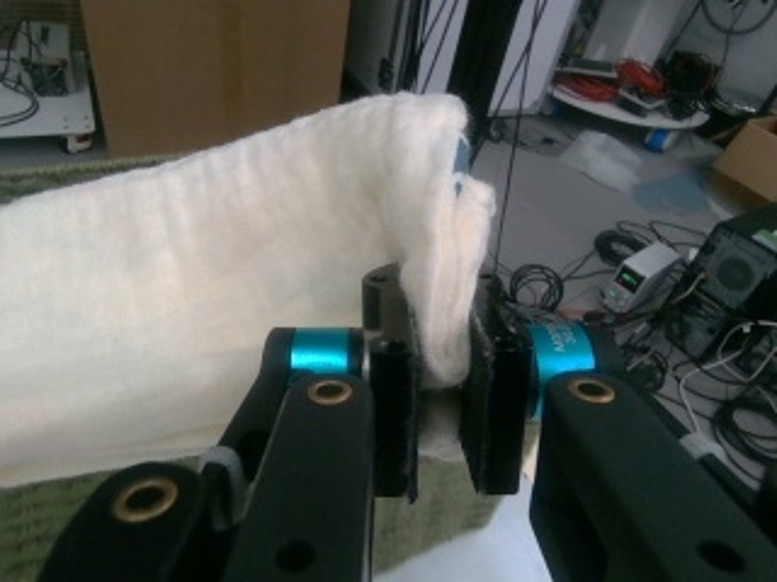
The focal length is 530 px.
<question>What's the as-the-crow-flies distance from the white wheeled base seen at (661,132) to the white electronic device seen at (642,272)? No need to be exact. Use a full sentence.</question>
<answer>Measured point to point, the white wheeled base seen at (661,132) and the white electronic device seen at (642,272) are 1384 mm apart.</answer>
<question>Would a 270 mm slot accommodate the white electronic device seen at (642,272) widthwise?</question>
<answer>yes</answer>
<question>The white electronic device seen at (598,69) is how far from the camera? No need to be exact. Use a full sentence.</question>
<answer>The white electronic device seen at (598,69) is at a depth of 2486 mm.</answer>
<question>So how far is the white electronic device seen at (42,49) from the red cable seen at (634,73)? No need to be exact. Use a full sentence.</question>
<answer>Measured point to point, the white electronic device seen at (42,49) and the red cable seen at (634,73) are 2383 mm apart.</answer>
